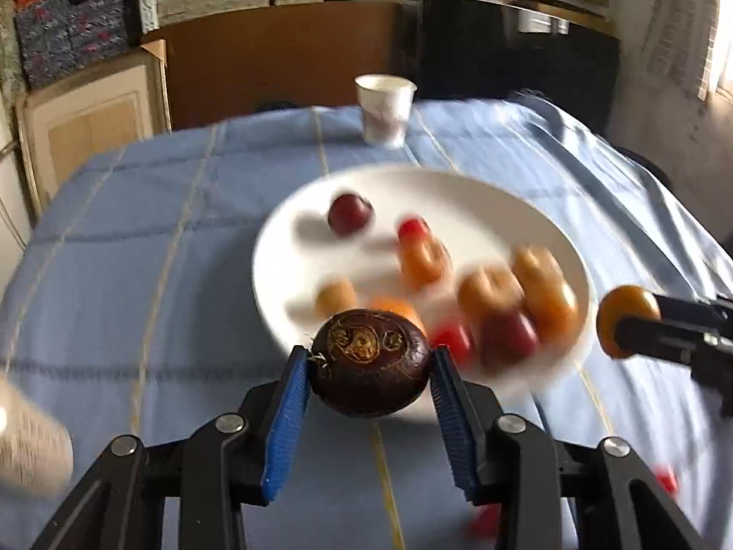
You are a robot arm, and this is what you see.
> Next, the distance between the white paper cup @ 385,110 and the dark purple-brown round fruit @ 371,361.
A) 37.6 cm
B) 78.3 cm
A)
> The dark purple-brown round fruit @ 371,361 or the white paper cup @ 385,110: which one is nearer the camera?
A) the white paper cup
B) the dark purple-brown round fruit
B)
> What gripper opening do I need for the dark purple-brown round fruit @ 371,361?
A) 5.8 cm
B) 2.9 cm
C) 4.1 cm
C)
